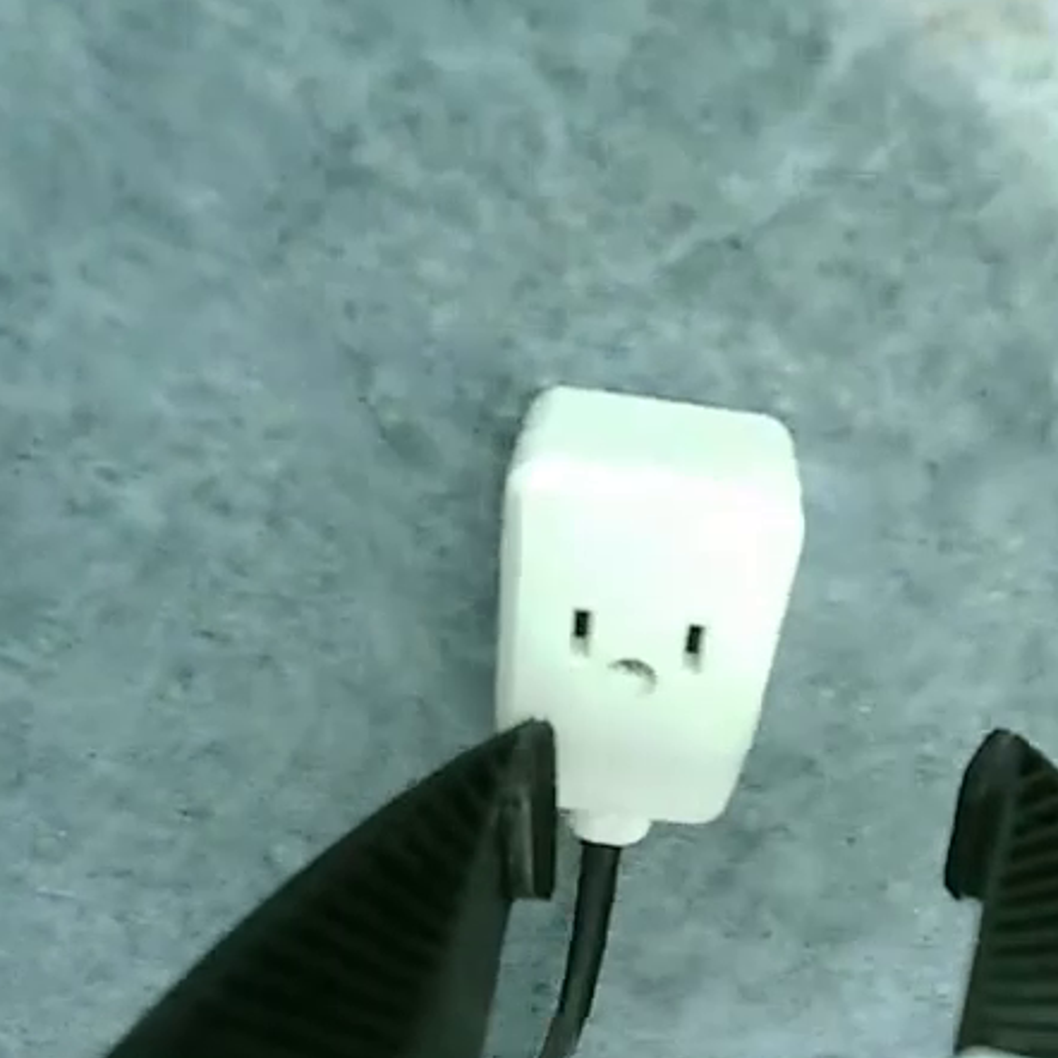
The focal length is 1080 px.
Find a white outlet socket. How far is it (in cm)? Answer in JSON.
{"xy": [652, 609], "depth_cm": 11.6}
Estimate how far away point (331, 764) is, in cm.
15.8
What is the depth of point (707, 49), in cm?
10.1
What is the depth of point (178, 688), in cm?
15.0
